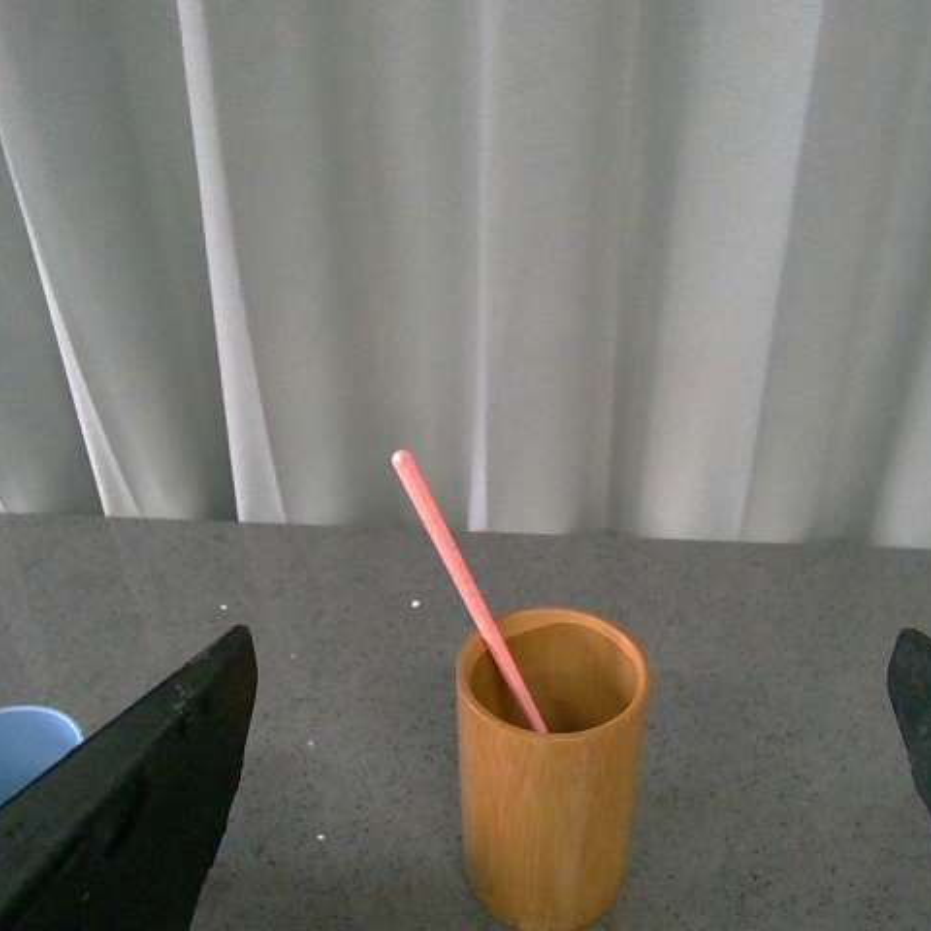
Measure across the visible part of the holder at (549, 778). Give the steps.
Actual size ≈ 7.4 cm
Opposite edges: (460, 769), (637, 769)
Apparent size = 637 - 460 = 177 px
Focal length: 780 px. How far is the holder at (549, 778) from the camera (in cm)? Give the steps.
Depth = focal length × actual size / apparent size = 780 × 7.4 / 177 = 32.6 cm
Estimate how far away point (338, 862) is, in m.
0.39
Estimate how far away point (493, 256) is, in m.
0.53
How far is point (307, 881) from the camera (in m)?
0.38
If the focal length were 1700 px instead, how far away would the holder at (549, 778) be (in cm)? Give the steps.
Depth = focal length × actual size / apparent size = 1700 × 7.4 / 177 = 71.1 cm
